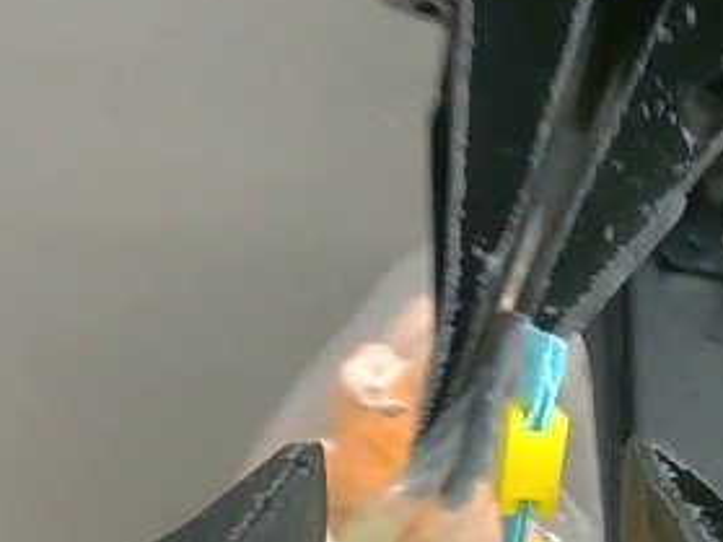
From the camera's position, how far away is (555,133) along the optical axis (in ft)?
0.468

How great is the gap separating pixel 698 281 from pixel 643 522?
1.010 feet

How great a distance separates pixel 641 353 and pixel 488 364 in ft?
0.830

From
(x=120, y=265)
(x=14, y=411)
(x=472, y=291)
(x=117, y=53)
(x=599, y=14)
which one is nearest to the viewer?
(x=599, y=14)

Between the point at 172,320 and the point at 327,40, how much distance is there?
5.95 inches

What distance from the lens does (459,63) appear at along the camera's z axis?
144mm

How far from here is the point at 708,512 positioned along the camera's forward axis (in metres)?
0.108

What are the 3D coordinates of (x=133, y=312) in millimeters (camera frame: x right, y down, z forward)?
(-83, 16, 384)

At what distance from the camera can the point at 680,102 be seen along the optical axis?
0.443 ft

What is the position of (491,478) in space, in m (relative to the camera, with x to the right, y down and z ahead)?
(0.022, 0.035, 0.168)

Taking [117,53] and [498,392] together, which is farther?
[117,53]

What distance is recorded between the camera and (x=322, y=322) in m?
0.390

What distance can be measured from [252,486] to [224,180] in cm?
30.4

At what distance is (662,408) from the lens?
0.383m

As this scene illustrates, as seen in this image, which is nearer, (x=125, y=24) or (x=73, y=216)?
(x=73, y=216)

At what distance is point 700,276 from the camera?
1.351ft

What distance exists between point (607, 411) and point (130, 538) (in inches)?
7.23

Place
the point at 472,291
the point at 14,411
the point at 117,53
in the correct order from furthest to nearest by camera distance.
the point at 117,53 > the point at 14,411 > the point at 472,291

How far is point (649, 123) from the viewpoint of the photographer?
0.451ft

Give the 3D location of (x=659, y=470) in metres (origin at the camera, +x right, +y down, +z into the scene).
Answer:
(0.038, 0.025, 0.124)

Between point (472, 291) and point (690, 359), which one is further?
point (690, 359)

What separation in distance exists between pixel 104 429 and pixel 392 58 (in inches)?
8.07

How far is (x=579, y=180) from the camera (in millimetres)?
144
